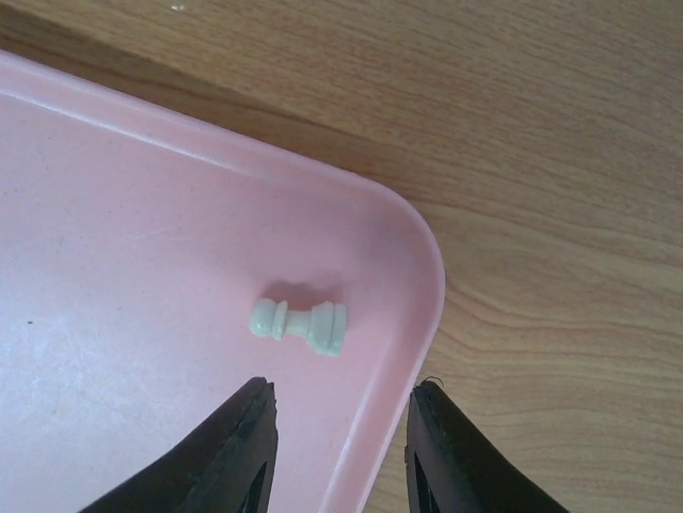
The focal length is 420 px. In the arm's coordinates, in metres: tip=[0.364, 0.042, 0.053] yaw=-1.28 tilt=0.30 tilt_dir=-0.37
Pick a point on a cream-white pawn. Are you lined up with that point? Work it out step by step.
Cream-white pawn: at (321, 325)
Where the gripper would land: (325, 341)
Error right in the picture: about -0.001 m
Error up in the picture: about 0.006 m
Picture right, in the arm's axes = (cos(yaw), sin(yaw)) = (cos(-1.28), sin(-1.28)) = (0.287, -0.958)
Picture up, in the arm's axes = (-sin(yaw), cos(yaw)) = (0.958, 0.287)
Move = error right * picture right + error up * picture up = -0.001 * (0.287, -0.958) + 0.006 * (0.958, 0.287) = (0.005, 0.003) m
Target = tip + move = (0.364, 0.042) + (0.005, 0.003) = (0.369, 0.045) m
Length of the move = sqrt(0.005^2 + 0.003^2) = 0.006 m
Lined up (within 0.02 m)? 0.006 < 0.02, so yes
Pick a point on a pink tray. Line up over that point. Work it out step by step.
Pink tray: at (151, 221)
Where the gripper would land: (325, 341)
Error right in the picture: about -0.048 m
Error up in the picture: about 0.037 m
Picture right, in the arm's axes = (cos(yaw), sin(yaw)) = (cos(-1.28), sin(-1.28)) = (0.287, -0.958)
Picture up, in the arm's axes = (-sin(yaw), cos(yaw)) = (0.958, 0.287)
Move = error right * picture right + error up * picture up = -0.048 * (0.287, -0.958) + 0.037 * (0.958, 0.287) = (0.022, 0.057) m
Target = tip + move = (0.364, 0.042) + (0.022, 0.057) = (0.386, 0.099) m
Length of the move = sqrt(0.022^2 + 0.057^2) = 0.061 m
Lined up before the move (within 0.02 m)? 0.061 >= 0.02, so no
